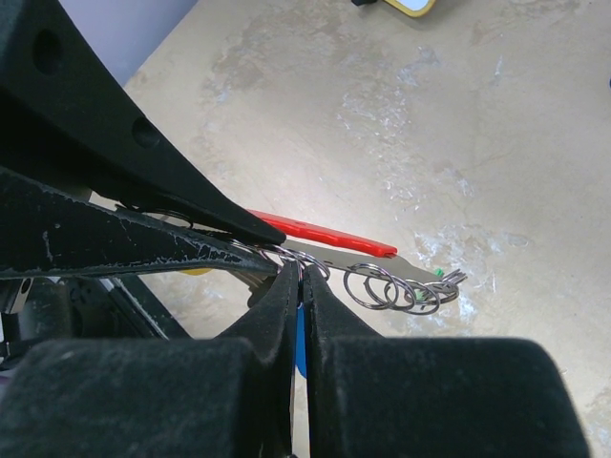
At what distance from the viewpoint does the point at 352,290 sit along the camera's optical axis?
0.427 metres

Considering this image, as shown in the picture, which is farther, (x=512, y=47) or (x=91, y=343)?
(x=512, y=47)

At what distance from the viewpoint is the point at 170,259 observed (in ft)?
0.367

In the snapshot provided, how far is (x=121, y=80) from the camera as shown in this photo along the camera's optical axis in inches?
22.59

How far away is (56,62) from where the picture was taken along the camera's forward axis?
72 millimetres

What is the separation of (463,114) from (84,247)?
44.6cm

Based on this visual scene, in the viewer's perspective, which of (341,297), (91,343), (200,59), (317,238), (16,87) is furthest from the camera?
(200,59)

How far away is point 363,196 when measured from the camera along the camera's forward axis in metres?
0.447

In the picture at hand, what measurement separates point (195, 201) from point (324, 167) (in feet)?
1.181

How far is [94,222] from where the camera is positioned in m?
0.088

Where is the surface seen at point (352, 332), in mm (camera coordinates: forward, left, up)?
(80, -9, -21)

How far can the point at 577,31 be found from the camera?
430 mm

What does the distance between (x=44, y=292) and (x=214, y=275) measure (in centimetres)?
17.7

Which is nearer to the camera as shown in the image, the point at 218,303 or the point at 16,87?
the point at 16,87

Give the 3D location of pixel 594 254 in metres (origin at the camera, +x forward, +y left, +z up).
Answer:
(0.377, -0.288, -0.021)

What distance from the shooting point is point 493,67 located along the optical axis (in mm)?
444

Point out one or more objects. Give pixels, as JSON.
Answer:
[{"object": "blue-tagged key", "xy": [299, 334]}]

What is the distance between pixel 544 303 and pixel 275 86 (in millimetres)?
417
